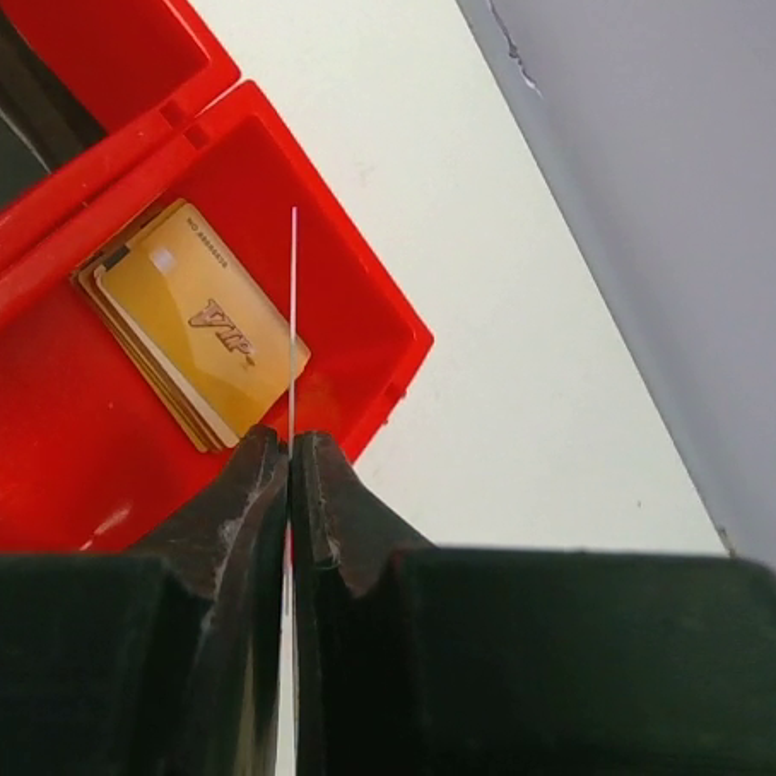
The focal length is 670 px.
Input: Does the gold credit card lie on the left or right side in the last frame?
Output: Left.
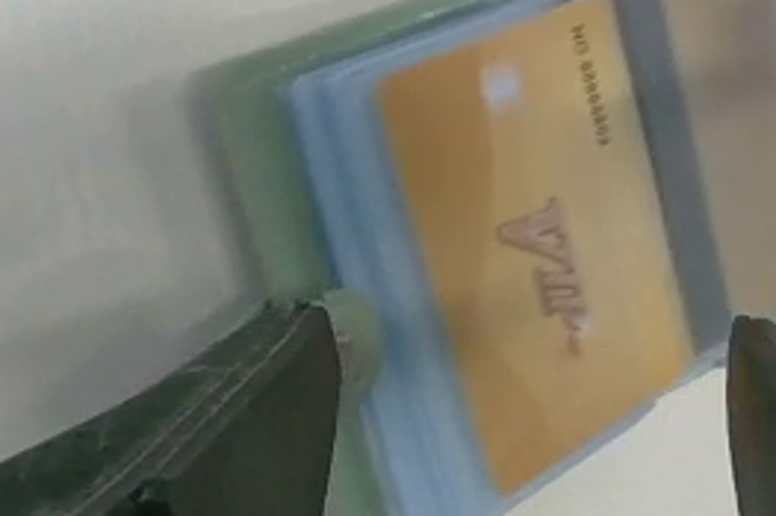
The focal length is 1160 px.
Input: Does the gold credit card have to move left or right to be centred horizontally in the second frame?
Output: Left.
